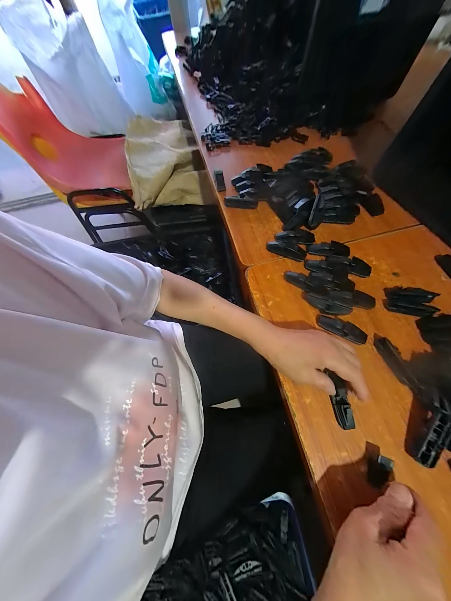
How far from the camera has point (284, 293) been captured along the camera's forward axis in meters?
0.344

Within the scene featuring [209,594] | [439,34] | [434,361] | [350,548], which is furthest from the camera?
[439,34]

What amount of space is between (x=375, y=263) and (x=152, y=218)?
2.669 ft

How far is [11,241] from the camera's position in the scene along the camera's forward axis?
5.70 inches

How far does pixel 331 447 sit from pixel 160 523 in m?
0.219

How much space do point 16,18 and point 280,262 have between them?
1.285 m

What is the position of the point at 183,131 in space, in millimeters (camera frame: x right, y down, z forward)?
(-180, -730, 827)

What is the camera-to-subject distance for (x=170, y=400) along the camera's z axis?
0.825 feet

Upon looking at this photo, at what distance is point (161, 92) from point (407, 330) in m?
1.512

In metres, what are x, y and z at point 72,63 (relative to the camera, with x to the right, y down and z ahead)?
(-0.533, -0.825, 0.667)

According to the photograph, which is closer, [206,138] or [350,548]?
[350,548]

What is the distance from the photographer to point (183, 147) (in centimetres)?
80.9

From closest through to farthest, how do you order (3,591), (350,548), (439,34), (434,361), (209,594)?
(3,591) < (350,548) < (434,361) < (209,594) < (439,34)

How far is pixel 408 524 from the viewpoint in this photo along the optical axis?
0.621 feet

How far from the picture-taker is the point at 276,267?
365 mm

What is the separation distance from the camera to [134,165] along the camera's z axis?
2.456 feet

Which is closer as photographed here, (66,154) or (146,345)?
(146,345)

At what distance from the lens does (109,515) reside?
0.162 meters

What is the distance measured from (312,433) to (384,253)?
349 millimetres

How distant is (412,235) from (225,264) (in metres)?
0.508

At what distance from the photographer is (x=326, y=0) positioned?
1.325 ft

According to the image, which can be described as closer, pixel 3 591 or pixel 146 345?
pixel 3 591

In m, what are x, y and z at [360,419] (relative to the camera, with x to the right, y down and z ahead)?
(0.190, 0.167, 0.269)
